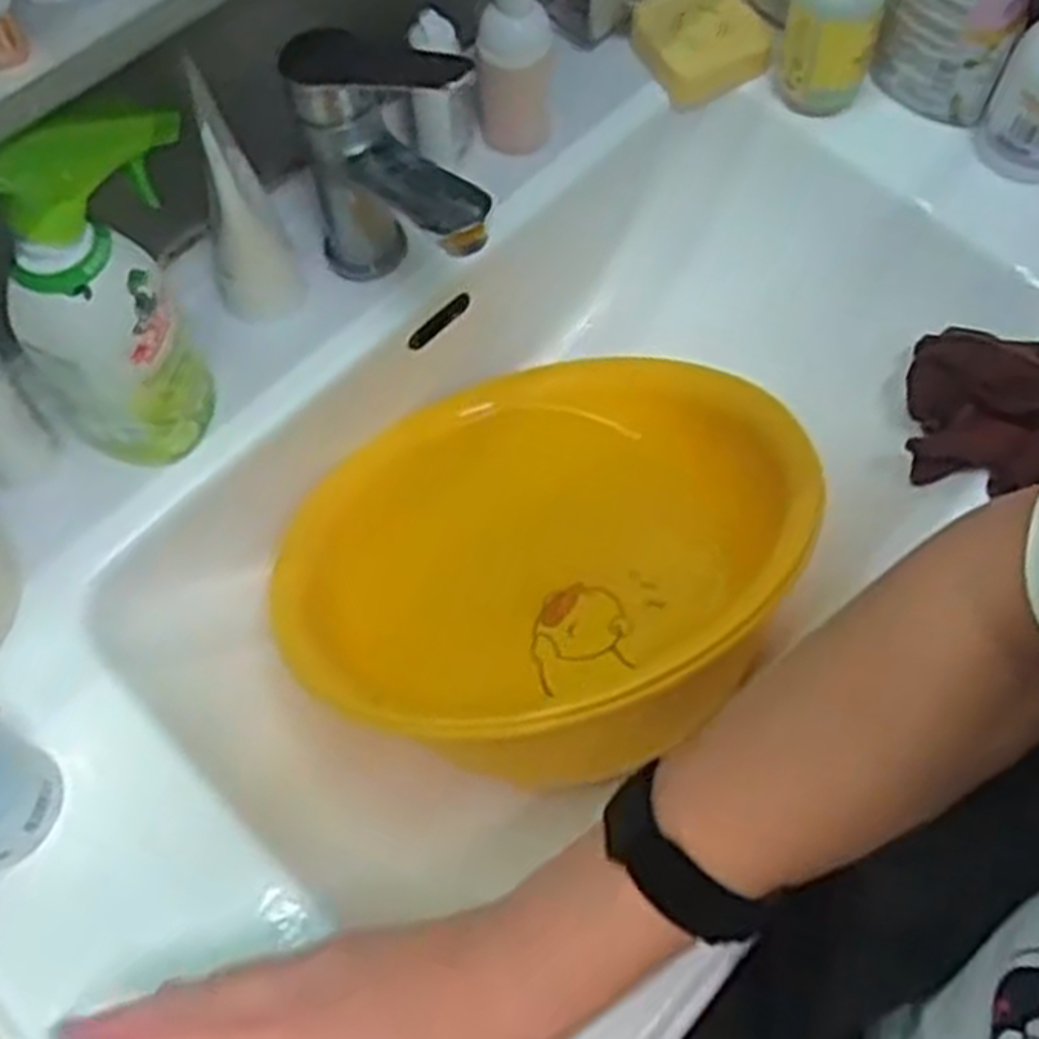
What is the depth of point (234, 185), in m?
0.645
